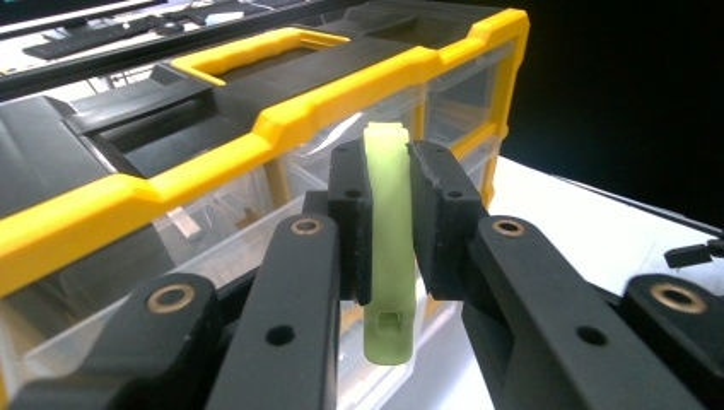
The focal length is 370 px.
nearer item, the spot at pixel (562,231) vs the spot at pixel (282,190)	the spot at pixel (282,190)
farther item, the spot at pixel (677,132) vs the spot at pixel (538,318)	the spot at pixel (677,132)
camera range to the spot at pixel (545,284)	6 centimeters
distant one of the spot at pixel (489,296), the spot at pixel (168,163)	the spot at pixel (168,163)
